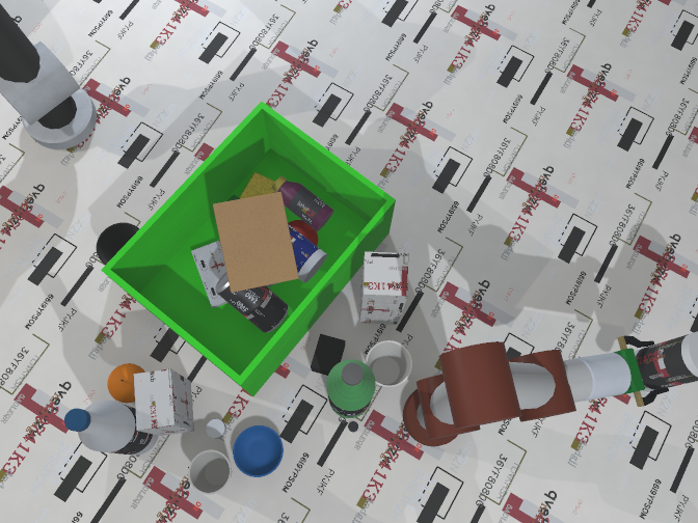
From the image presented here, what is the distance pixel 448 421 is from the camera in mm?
1004

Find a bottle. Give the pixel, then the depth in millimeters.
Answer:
(109, 429), 1026 millimeters

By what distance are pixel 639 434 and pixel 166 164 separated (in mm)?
1024

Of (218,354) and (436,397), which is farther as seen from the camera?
(218,354)

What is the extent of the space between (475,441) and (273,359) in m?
0.39

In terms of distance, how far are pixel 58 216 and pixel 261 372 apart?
52.6cm

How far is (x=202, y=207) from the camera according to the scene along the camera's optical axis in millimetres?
1297

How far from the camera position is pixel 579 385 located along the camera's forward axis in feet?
3.28

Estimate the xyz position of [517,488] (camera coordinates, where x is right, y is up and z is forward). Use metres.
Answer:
(0.295, -0.396, 1.219)

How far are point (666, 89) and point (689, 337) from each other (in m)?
0.66

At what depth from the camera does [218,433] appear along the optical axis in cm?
122.2

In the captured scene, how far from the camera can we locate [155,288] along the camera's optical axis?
1.31 meters

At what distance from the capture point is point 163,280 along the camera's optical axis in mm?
1319

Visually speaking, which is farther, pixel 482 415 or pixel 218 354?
pixel 218 354

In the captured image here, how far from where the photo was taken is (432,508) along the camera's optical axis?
3.962 feet

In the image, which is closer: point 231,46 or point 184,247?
point 184,247

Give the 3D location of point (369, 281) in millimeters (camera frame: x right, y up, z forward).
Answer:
(32, -32, 1103)

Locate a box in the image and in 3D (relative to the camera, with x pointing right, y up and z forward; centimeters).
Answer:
[327, 354], at (-3.7, -16.3, 123.1)

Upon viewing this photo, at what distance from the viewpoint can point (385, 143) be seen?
1411mm
